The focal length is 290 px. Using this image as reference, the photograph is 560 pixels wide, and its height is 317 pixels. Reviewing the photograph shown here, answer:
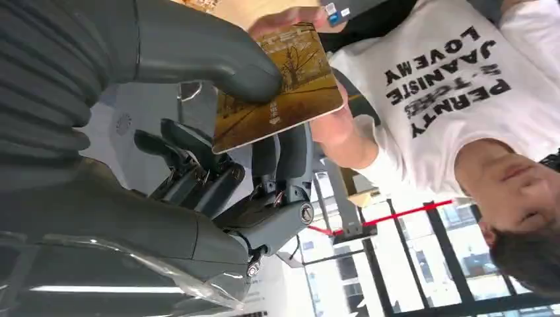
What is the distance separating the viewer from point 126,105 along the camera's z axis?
46.74 inches

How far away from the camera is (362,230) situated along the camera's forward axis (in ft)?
10.70

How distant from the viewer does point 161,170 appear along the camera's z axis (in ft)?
3.61

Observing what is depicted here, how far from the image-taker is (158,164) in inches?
43.29
